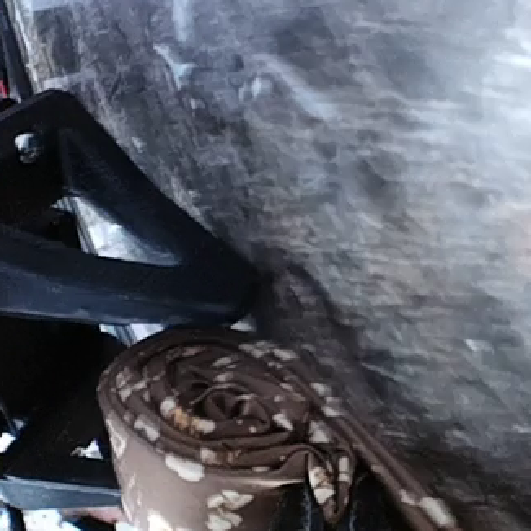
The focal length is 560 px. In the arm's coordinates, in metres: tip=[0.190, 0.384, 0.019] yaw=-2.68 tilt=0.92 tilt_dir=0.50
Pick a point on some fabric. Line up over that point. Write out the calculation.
Fabric: pixel (220, 419)
Where the gripper would land: (329, 499)
Error right in the picture ≈ -0.015 m
Error up in the picture ≈ 0.017 m
Picture right, in the arm's axes = (cos(yaw), sin(yaw)) = (cos(-2.68), sin(-2.68)) = (-0.895, -0.445)
Picture up, in the arm's axes = (-sin(yaw), cos(yaw)) = (0.445, -0.895)
Move = error right · picture right + error up · picture up = -0.015 · (-0.895, -0.445) + 0.017 · (0.445, -0.895) = (0.021, -0.009) m
Target = tip + move = (0.190, 0.384) + (0.021, -0.009) = (0.211, 0.375) m
Length of the move = √(0.021² + (-0.009)²) = 0.023 m
Lined up before the move (within 0.02 m)? 0.023 ≥ 0.02, so no
